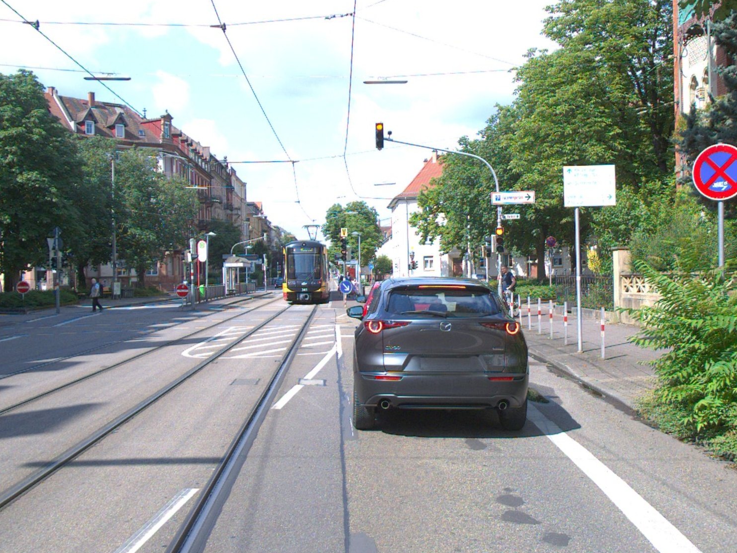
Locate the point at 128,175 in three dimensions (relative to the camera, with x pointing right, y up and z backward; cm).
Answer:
(-2006, 800, -6826)

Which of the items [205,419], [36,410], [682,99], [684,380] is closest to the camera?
[684,380]

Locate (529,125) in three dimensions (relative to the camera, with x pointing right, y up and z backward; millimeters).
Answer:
(7122, 6361, -35195)

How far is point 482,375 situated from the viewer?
754 cm

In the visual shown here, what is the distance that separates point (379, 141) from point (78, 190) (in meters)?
32.8

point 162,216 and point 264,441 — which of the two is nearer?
point 264,441

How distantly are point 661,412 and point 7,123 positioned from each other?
46344 mm

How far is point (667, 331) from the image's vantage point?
8224 mm

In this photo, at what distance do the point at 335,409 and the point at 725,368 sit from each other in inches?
171

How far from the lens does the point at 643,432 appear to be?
27.2ft

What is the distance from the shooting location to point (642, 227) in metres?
21.8

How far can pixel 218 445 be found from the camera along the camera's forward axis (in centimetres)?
749

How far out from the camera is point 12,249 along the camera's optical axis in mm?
47165

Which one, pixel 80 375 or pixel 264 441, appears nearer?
pixel 264 441

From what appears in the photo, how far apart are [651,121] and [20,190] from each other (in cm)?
3450

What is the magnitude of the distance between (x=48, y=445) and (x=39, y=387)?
15.3 ft

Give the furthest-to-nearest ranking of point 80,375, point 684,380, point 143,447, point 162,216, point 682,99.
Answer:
point 162,216, point 682,99, point 80,375, point 684,380, point 143,447

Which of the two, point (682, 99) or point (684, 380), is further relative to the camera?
point (682, 99)

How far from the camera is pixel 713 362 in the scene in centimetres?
774

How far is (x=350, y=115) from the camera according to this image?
67.6 feet

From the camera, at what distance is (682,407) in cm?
842

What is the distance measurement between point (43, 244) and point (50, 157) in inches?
254

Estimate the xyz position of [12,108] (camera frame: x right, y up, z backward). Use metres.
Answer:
(-20.22, 9.12, -46.75)
